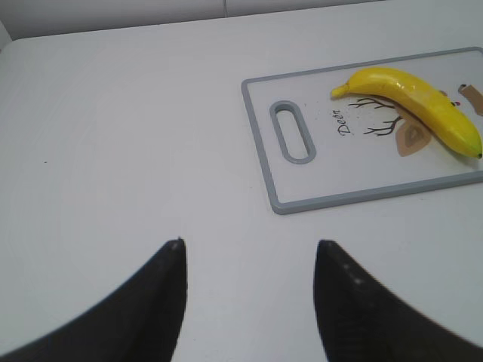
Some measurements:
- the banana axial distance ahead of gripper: 14.6 inches
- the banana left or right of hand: right
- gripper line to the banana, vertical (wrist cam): up 0.4 inches
